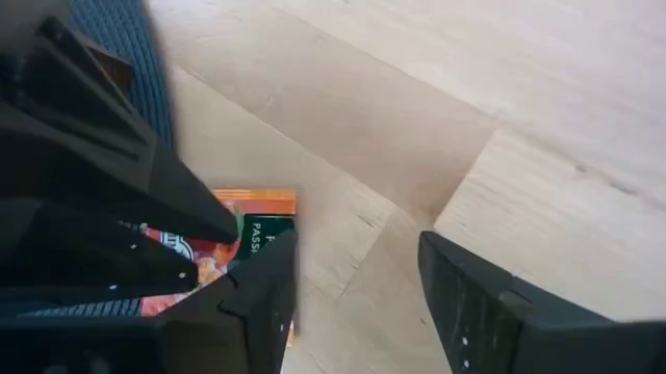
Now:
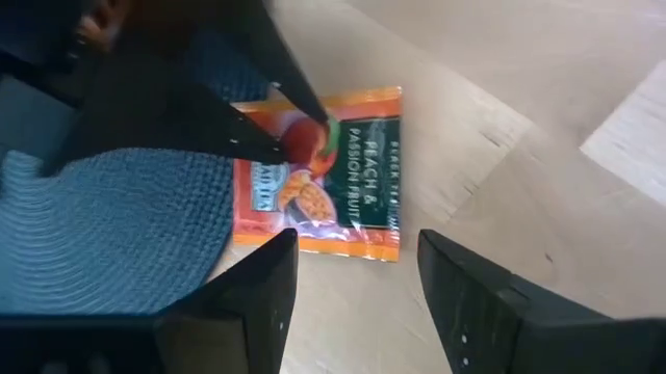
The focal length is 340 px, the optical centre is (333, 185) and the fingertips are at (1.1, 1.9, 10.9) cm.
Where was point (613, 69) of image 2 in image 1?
[449, 160]
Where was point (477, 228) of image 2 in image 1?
[364, 299]
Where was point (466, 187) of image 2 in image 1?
[352, 264]
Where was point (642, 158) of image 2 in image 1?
[479, 232]
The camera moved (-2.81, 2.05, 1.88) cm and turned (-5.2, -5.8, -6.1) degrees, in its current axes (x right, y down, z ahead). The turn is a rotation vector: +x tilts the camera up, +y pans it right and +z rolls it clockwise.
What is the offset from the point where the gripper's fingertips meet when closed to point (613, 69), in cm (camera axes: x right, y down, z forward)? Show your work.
Match in image 1: (449, 160)
Lens distortion: small
With the camera's turn undone = (449, 160) rotated by (5.2, 5.8, 6.1) degrees = (494, 142)
Shift in x = 494 − 613 = -119 px
Pixels from centre = 494 − 333 = 161 px
Depth = (focal length × move right − pixels from centre × move ahead) ÷ shift = (340 × (-2.81) − 161 × 1.88) ÷ (-119) = (-955.4 − 302.68) ÷ (-119) = -1258.08 ÷ (-119) = 10.6 cm
Right of the camera = (x − centre x) × depth ÷ focal length = (613 − 333) × 10.6 ÷ 340 = 8.7 cm
Down from the camera = (y − centre y) × depth ÷ focal length = (69 − 185) × 10.6 ÷ 340 = -3.6 cm
From the fingertips = (right, down, depth) − fingertips = (8.7, -3.6, 10.6) − (1.1, 1.9, 10.9) = (7.6, -5.5, -0.3) cm
Between the fingers? no
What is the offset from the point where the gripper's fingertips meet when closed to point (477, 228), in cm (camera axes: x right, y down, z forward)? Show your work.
Match in image 1: (364, 299)
Lens distortion: small
With the camera's turn undone = (364, 299) rotated by (5.2, 5.8, 6.1) degrees = (387, 271)
Shift in x = 387 − 477 = -90 px
Pixels from centre = 387 − 333 = 54 px
Depth = (focal length × move right − pixels from centre × move ahead) ÷ shift = (340 × (-2.81) − 54 × 1.88) ÷ (-90) = (-955.4 − 101.52) ÷ (-90) = -1056.92 ÷ (-90) = 11.7 cm
Right of the camera = (x − centre x) × depth ÷ focal length = (477 − 333) × 11.7 ÷ 340 = 5.0 cm
Down from the camera = (y − centre y) × depth ÷ focal length = (228 − 185) × 11.7 ÷ 340 = 1.5 cm
From the fingertips = (right, down, depth) − fingertips = (5.0, 1.5, 11.7) − (1.1, 1.9, 10.9) = (3.9, -0.4, 0.8) cm
Between the fingers? maybe
